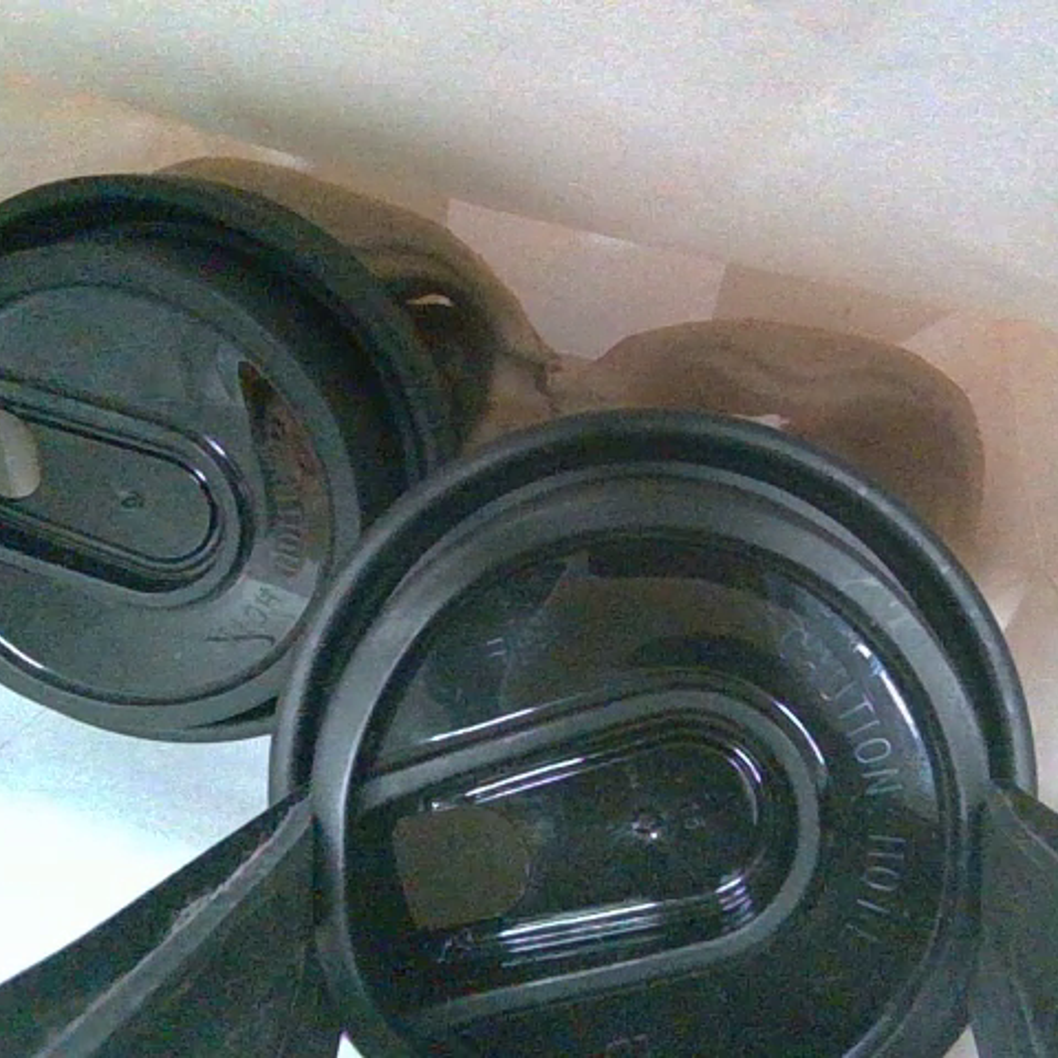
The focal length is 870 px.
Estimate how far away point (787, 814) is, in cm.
8.8
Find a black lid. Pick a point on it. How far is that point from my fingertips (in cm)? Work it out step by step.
Where the fingertips would meet: at (655, 832), depth ~ 9.6 cm
Black lid: at (651, 728), depth ~ 8.9 cm
Forward = object depth - fingertip depth = 8.9 - 9.6 = -0.7 cm
Right of the fingertips ~ -0.1 cm
Down from the fingertips ~ -1.3 cm
Distance = sqrt(forward**2 + right**2 + down**2) = sqrt((-0.7)**2 + (-0.1)**2 + (-1.3)**2) = 1.5 cm
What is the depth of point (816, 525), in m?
0.09
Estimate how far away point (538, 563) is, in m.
0.09
